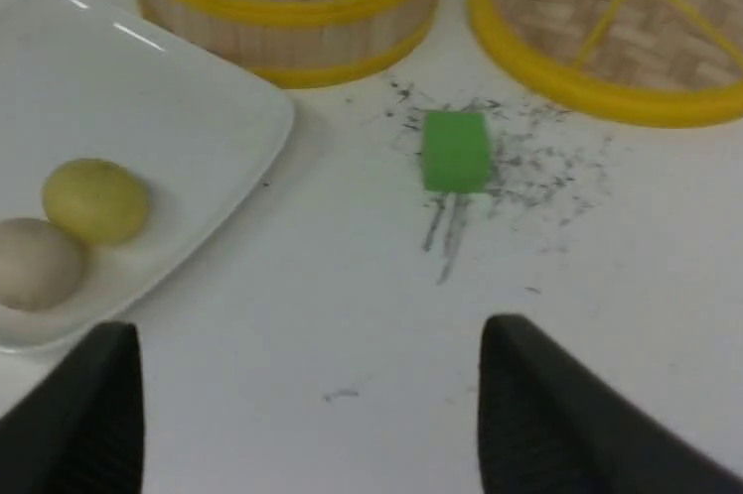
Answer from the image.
If a sheet were pulled sideways across the picture so it covered the green cube @ (456, 152) before the woven lid, which side would it come from, left or right? -> left
If a cursor that belongs on the woven lid sat on the green cube @ (456, 152) instead, which way would it be off, right or left? -> left
If this image were displayed mirrored, would the plate @ (36, 67) show up on the right or left half? -> right
To make the centring error on the plate @ (36, 67) worse, should the camera be rotated right or left? -> right
